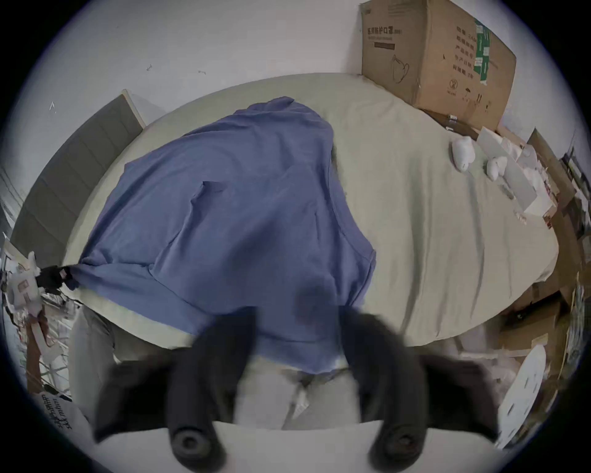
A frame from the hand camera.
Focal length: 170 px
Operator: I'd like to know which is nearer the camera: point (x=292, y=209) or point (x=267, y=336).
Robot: Point (x=267, y=336) is closer.
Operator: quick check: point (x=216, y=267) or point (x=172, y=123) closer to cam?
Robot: Point (x=216, y=267) is nearer the lens.
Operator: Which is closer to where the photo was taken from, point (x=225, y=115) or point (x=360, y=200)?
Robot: Should be point (x=360, y=200).
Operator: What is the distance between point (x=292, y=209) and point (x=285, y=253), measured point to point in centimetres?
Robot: Somewhere around 5.3 centimeters.
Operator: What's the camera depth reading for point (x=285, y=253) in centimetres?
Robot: 18.8 centimeters.
